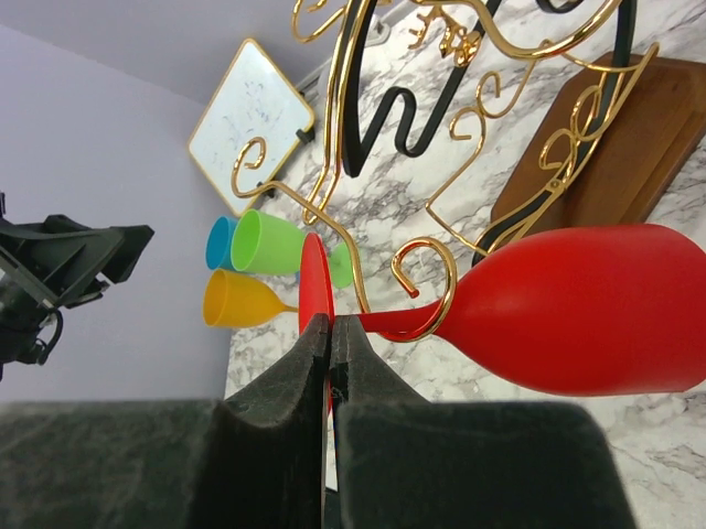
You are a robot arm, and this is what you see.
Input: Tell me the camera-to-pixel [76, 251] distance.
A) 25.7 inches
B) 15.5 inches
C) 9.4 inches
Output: B
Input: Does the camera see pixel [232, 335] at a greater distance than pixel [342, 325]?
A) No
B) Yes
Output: B
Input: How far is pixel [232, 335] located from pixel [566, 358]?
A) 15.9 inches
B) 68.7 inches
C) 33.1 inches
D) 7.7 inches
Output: C
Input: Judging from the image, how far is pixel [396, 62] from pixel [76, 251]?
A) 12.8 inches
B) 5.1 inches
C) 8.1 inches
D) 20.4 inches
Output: D
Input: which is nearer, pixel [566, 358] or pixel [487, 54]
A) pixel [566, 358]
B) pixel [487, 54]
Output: A
